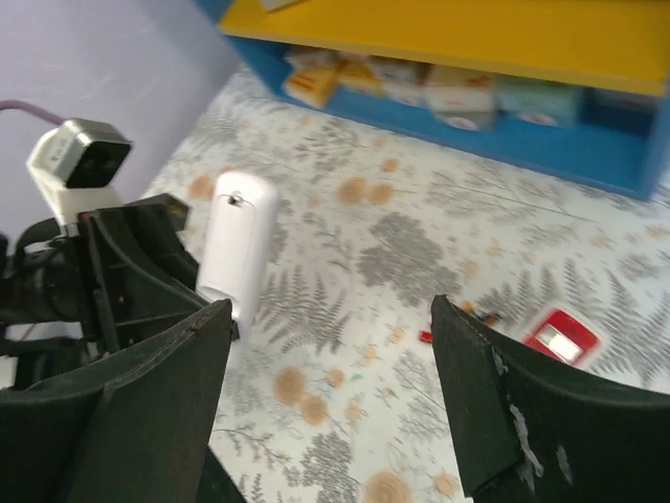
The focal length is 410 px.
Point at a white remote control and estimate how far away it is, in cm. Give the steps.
Position in the image: (245, 203)
Endpoints: (202, 262), (264, 275)
Size in the image = sqrt((264 - 202)^2 + (275 - 262)^2) = 63 px
Physical size: about 4.2 cm
Distance from the camera = focal length * physical size / size in the image = 410 * 4.2 / 63 = 27.3 cm
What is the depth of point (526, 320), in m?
0.359
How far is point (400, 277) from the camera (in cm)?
43.0
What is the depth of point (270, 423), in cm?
43.7
